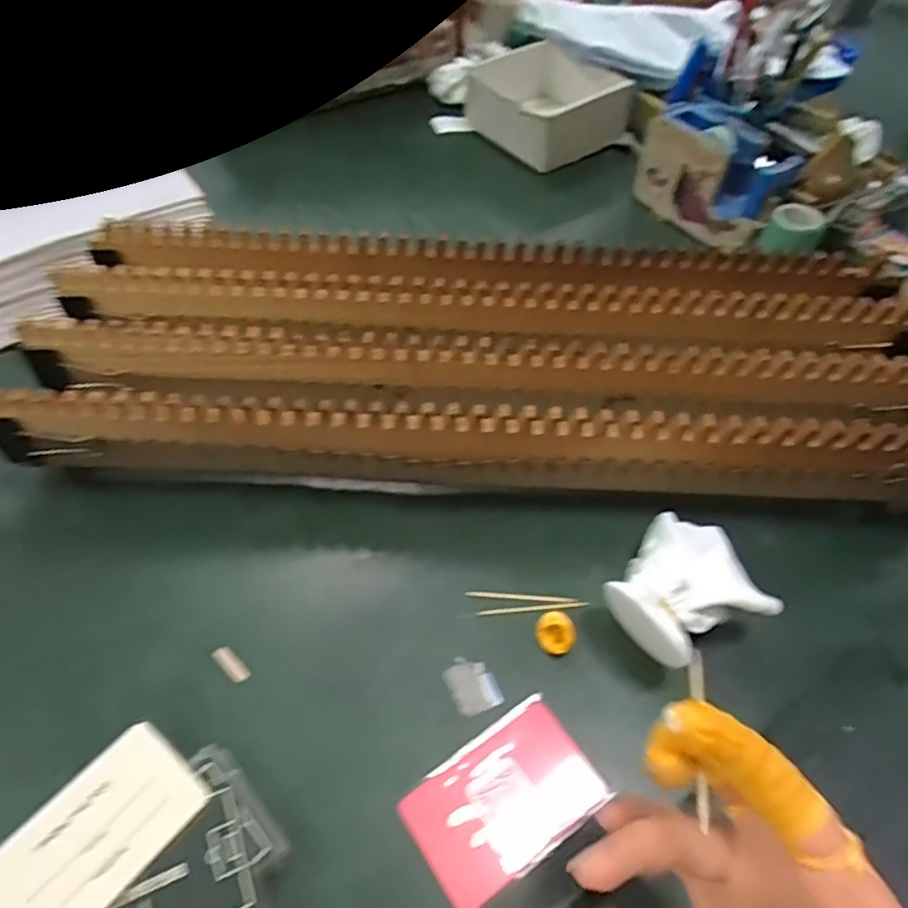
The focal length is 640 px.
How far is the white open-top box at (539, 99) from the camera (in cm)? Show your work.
Edge pixels: (470, 73), (617, 141)
Physical span ≈ 17.5 cm
Apparent span = √((617 - 470)² + (141 - 73)²) = 162 px
Depth = focal length × physical span / apparent span = 640 × 17.5 / 162 = 69.1 cm
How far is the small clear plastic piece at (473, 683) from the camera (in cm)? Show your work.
Edge pixels: (458, 657), (484, 712)
Physical span ≈ 3.2 cm
Apparent span = √((484 - 458)² + (712 - 657)²) = 61 px
Depth = focal length × physical span / apparent span = 640 × 3.2 / 61 = 33.6 cm
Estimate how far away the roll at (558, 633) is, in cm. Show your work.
Edge pixels: (555, 610), (555, 657)
Physical span ≈ 2.5 cm
Apparent span = 657 - 610 = 47 px
Depth = focal length × physical span / apparent span = 640 × 2.5 / 47 = 34.0 cm
